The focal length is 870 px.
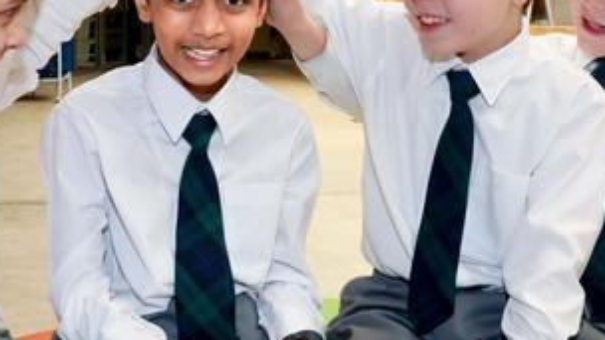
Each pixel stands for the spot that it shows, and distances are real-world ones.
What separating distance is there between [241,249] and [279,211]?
0.09 m

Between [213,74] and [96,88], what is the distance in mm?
199

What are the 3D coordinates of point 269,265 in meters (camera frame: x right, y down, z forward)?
(-0.05, 0.15, 1.42)

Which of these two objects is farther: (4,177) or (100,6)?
(4,177)

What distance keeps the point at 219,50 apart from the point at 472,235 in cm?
52

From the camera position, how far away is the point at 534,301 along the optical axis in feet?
4.20

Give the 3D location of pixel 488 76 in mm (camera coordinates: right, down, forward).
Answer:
(301, -152, 1415)

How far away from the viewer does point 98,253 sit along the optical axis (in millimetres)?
1350

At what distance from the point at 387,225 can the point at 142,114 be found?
0.46 m

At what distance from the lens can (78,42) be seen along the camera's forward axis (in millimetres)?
11298

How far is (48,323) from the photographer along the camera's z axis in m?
2.59

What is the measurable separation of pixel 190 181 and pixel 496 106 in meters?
0.51

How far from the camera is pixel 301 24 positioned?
1487mm

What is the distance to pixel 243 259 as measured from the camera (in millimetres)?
1394

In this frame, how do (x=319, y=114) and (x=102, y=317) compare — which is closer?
(x=102, y=317)

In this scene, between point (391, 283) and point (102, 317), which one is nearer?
point (102, 317)

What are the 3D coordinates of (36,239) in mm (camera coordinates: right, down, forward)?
(-1058, 276, 3448)

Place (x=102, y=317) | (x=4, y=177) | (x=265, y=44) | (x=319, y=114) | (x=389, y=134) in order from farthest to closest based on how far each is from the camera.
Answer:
(x=265, y=44) → (x=319, y=114) → (x=4, y=177) → (x=389, y=134) → (x=102, y=317)

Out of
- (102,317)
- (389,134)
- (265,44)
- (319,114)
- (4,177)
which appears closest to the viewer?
(102,317)

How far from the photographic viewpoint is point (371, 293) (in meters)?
1.52

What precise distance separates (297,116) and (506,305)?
0.44 meters

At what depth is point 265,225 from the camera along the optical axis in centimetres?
140

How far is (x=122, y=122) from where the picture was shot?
4.45 feet
